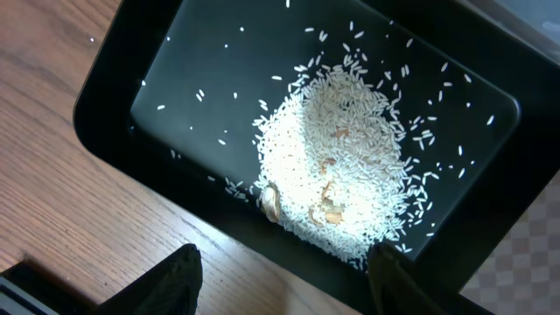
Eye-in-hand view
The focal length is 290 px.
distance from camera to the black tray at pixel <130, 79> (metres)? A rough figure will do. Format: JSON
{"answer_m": 0.20}
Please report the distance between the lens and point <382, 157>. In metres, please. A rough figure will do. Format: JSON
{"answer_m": 0.21}
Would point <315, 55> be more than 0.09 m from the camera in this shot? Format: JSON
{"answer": true}
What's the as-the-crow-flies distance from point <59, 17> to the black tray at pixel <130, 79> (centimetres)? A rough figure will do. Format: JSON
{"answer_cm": 8}
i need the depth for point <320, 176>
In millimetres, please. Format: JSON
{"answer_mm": 208}
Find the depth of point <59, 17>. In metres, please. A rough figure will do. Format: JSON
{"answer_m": 0.21}
